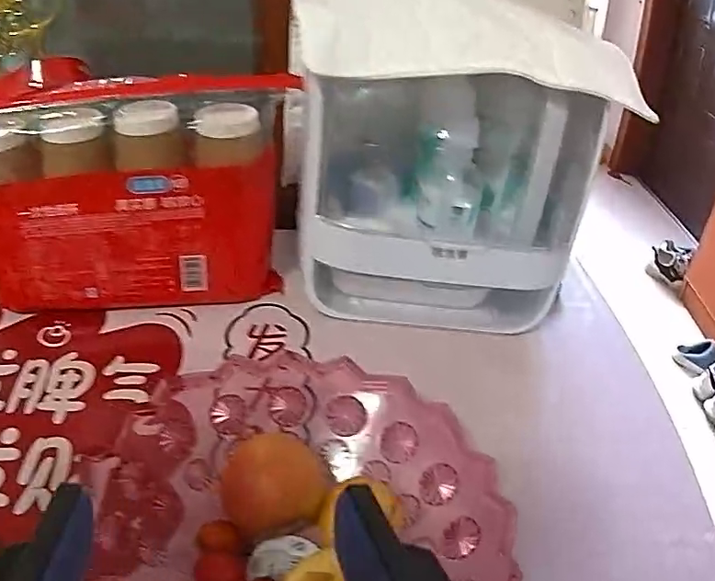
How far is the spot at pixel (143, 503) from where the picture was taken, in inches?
12.8 in
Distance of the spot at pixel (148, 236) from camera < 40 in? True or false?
true
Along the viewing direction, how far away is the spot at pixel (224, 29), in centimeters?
55.4 cm
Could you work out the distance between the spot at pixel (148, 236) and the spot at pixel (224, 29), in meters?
0.256 m
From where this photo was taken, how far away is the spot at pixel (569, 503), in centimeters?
41.7 cm
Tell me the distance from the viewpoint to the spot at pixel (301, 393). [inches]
15.9 in
